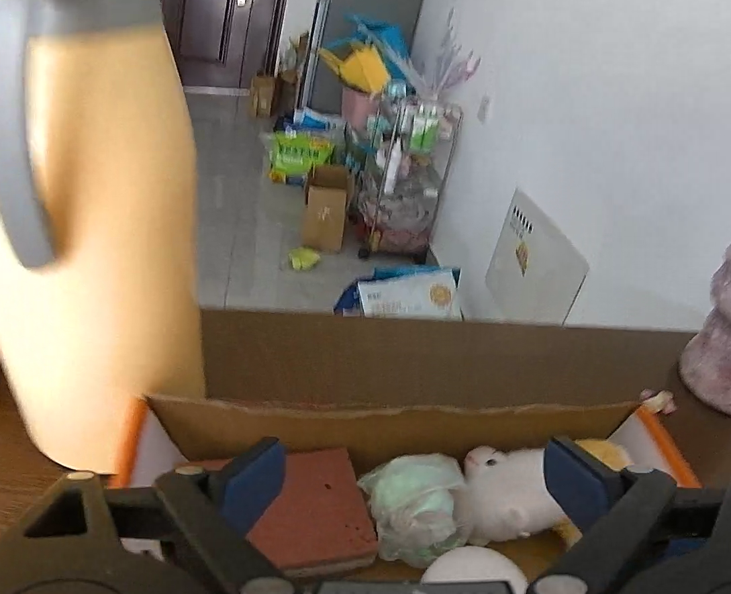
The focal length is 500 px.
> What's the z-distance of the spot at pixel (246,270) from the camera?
1.90 m
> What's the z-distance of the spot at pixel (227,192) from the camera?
2.43 m
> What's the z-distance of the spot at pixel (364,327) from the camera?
0.45 m
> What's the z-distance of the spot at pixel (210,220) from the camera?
2.19 m
